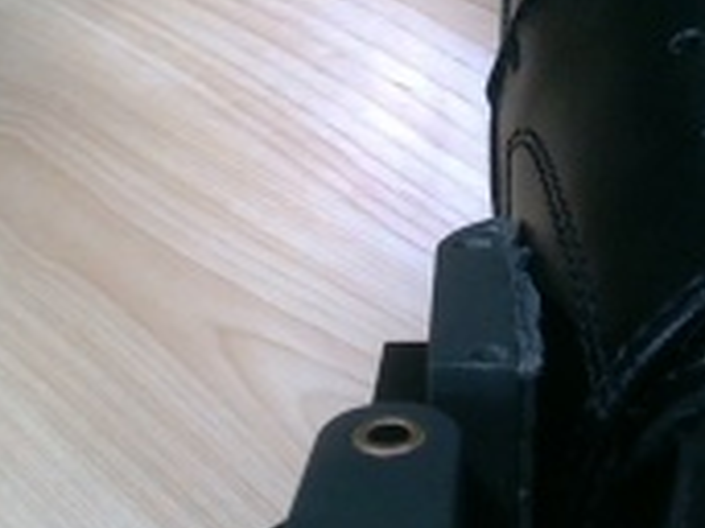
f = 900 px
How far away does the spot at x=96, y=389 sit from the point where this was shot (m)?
The spot at x=96, y=389 sits about 0.250 meters away.
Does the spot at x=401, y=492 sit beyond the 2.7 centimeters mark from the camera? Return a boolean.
True
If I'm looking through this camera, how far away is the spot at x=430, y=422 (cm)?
Somewhere near 7.5 centimeters.
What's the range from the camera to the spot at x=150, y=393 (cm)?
That's 24.3 centimeters.
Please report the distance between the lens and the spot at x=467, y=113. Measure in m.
It's about 0.233 meters away.
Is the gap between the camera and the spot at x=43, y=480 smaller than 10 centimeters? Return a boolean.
False
